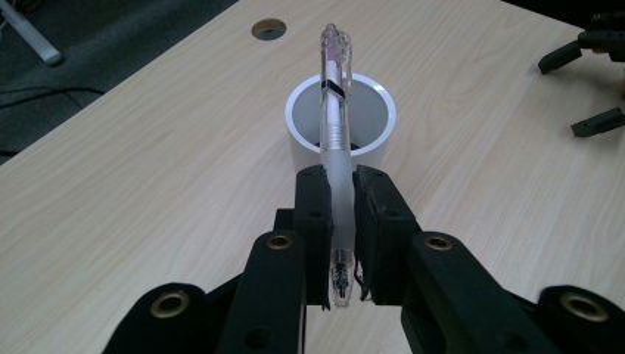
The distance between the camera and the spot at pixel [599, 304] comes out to 0.06 m.
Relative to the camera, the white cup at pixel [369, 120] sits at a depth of 0.29 m.
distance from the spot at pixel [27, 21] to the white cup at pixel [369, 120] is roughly 1.80 m
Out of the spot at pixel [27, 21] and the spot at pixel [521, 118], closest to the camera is the spot at pixel [521, 118].
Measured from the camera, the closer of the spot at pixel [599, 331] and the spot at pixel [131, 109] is the spot at pixel [599, 331].
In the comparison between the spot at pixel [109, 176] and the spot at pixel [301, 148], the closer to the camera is the spot at pixel [301, 148].
